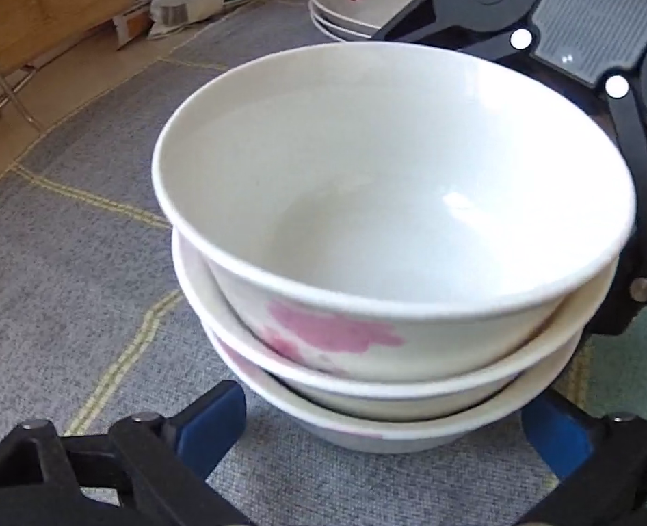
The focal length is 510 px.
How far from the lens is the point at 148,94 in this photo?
12.33 inches

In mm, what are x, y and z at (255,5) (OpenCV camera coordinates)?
(-68, -235, 422)

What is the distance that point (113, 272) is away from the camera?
0.203 m

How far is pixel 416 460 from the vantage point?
5.60 inches

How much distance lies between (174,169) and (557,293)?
0.079 m

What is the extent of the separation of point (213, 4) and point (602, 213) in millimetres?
404

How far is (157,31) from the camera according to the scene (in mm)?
393

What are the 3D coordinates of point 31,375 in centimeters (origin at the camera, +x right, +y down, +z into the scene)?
(-11.3, 4.2, 16.7)

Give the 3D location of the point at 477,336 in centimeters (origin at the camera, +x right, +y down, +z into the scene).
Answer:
(2.4, 1.2, 7.8)

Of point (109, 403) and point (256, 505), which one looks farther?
point (109, 403)

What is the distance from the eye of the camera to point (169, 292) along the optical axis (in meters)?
0.193

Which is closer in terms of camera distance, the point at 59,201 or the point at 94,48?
the point at 59,201

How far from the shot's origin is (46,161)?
0.267m

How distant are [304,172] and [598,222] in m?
0.082

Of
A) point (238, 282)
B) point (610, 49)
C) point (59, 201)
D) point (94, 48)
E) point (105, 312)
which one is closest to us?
point (238, 282)

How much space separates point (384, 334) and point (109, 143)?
0.254 meters

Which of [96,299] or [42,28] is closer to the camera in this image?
[96,299]

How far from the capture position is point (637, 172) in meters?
0.122

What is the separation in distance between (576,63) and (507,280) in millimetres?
75

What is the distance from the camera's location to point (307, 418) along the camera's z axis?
0.097 meters

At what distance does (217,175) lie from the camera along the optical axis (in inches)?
4.77

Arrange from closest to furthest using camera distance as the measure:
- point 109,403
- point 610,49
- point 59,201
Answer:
point 610,49, point 109,403, point 59,201

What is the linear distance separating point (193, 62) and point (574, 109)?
0.299 m
